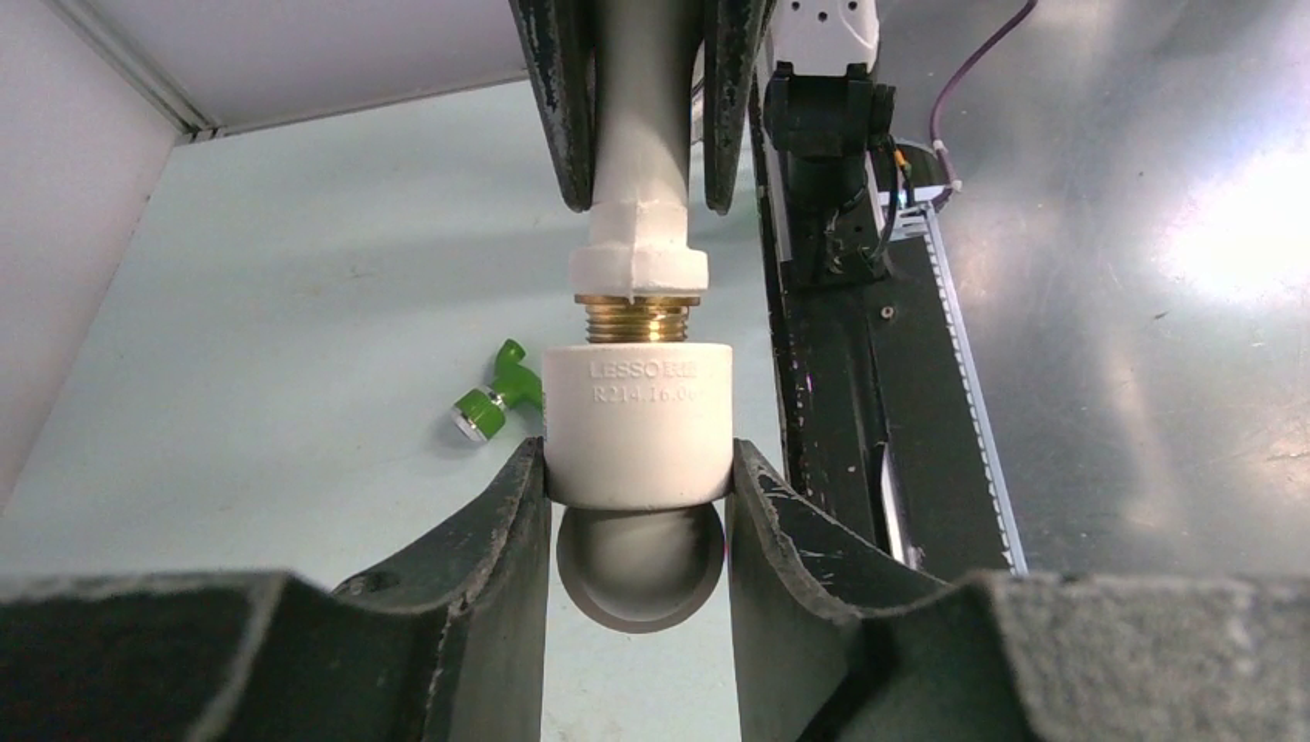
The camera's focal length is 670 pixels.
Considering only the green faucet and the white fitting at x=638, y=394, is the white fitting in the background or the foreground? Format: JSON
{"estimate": "the foreground"}
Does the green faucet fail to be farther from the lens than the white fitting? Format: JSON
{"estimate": "no"}
